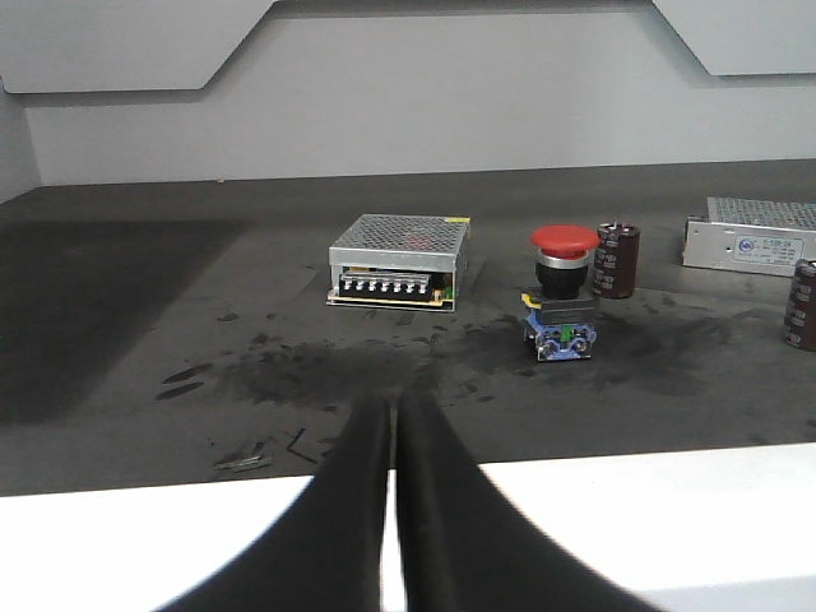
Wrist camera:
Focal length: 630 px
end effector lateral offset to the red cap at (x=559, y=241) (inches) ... 3.9 right
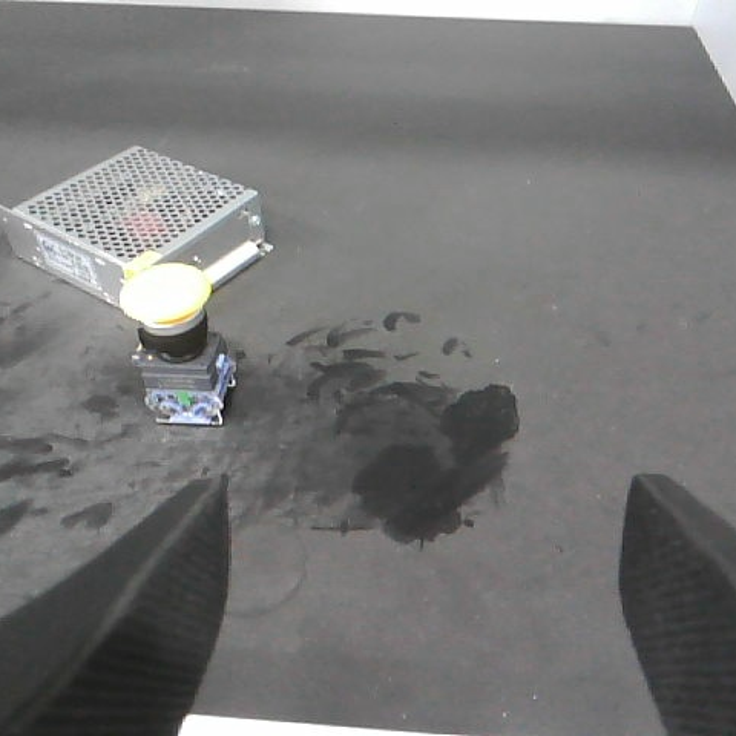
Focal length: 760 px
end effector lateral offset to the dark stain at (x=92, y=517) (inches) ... 5.7 left
